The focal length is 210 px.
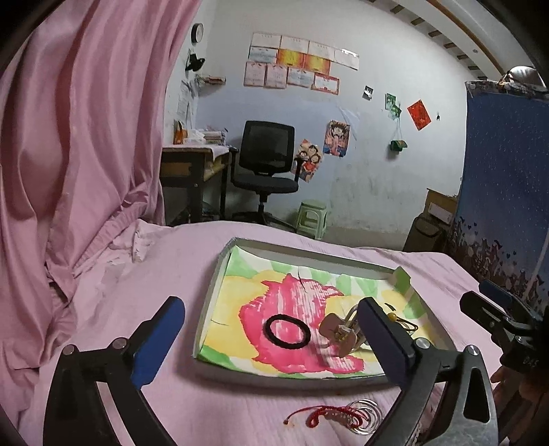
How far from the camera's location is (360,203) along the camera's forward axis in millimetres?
2214

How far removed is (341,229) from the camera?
7.494 feet

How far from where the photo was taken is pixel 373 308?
0.294ft

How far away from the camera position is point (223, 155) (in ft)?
4.646

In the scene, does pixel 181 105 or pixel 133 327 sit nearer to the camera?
pixel 133 327

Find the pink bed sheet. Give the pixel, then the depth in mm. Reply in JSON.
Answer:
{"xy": [206, 261], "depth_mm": 351}

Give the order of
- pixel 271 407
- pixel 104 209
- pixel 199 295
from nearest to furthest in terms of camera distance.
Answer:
pixel 271 407, pixel 199 295, pixel 104 209

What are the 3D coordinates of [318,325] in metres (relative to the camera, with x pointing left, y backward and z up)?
(-0.062, -0.257, -0.114)

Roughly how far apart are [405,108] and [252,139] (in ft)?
6.110

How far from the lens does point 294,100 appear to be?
1.720 m

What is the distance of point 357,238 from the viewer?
229.3cm

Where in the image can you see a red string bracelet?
(341, 409)

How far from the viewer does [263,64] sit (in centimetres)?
153.4

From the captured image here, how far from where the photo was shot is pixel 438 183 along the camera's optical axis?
2.153 metres

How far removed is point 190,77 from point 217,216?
1.326 metres

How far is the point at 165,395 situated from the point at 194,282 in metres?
0.176

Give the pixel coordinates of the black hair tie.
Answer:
(287, 330)

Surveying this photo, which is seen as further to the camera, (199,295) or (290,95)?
(290,95)

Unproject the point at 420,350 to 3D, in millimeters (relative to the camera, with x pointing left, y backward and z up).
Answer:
(-55, -56, -41)

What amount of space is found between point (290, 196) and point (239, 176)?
69.4 cm
